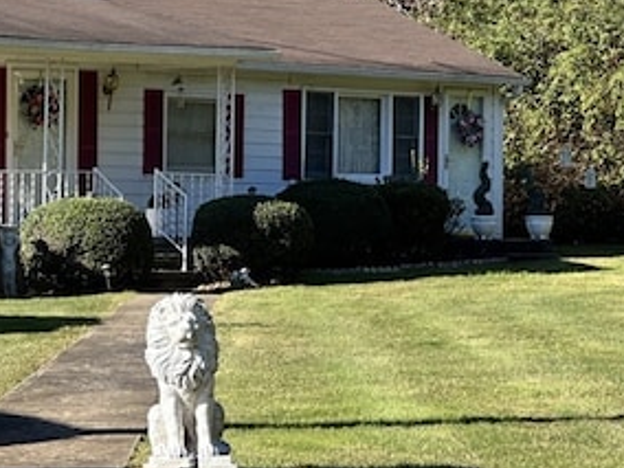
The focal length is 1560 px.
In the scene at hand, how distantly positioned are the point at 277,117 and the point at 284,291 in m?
5.59

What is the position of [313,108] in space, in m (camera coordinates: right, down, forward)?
(0.01, -1.90, 23.88)

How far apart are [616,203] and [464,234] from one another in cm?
373

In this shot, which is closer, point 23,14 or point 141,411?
point 141,411

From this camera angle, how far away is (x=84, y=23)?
20955 mm

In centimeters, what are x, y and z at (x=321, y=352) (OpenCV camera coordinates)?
(8, 92, 1215)

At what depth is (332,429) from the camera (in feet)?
27.8

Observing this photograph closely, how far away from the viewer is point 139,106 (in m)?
21.8

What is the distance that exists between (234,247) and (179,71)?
12.9ft

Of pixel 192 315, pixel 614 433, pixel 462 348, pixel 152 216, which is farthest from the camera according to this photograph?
pixel 152 216

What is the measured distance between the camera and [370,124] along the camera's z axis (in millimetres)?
24464

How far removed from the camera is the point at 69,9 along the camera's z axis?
22.0m

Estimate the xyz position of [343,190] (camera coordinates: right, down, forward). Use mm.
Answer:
(430, -597, 21364)

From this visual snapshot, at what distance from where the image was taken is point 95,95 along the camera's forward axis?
847 inches

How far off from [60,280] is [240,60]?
186 inches

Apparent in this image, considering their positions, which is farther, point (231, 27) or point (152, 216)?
point (231, 27)

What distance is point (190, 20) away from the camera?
23638 millimetres

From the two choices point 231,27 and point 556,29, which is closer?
point 231,27

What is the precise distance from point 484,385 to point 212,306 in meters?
6.54

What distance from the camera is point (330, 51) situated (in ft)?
78.7

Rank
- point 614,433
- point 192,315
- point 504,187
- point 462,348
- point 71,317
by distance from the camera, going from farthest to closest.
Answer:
point 504,187
point 71,317
point 462,348
point 614,433
point 192,315

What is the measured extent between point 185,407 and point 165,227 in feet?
45.6

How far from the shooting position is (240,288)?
61.1ft
